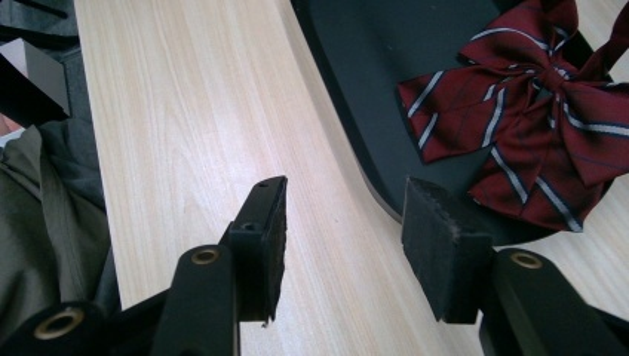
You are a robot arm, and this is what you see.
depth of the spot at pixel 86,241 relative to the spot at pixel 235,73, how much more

5.6 cm

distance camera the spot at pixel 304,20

27.4 cm

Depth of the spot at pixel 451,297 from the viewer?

7.2 cm

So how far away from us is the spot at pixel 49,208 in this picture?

32.5 cm

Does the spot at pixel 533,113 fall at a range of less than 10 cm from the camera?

No

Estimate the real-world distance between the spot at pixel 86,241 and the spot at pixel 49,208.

4.9 cm

